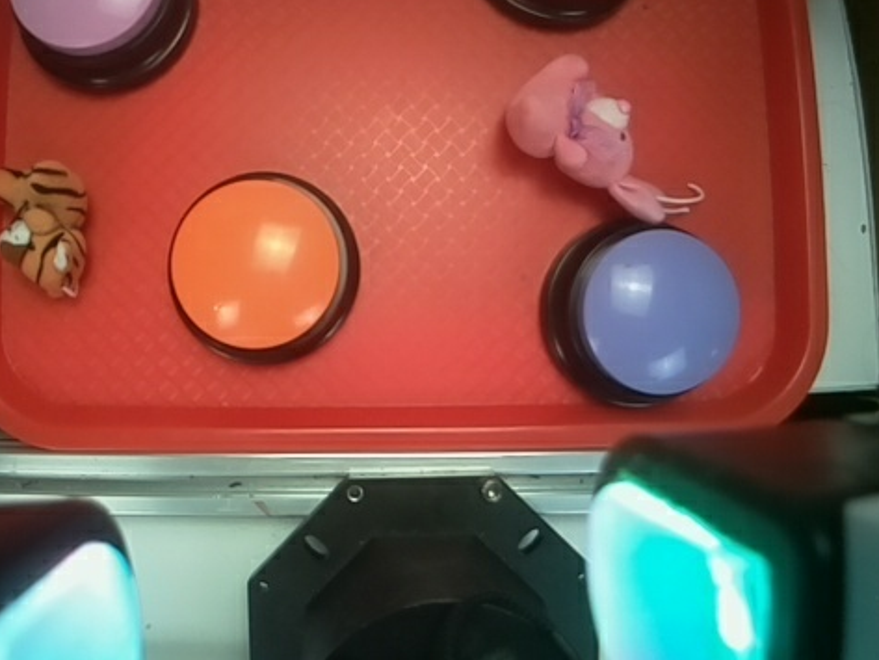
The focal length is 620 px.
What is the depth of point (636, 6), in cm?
28.7
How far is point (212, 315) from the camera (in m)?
0.250
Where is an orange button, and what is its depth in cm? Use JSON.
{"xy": [264, 255], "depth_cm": 25.0}
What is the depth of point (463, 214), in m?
0.283
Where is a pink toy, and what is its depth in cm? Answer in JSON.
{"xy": [558, 116], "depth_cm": 25.6}
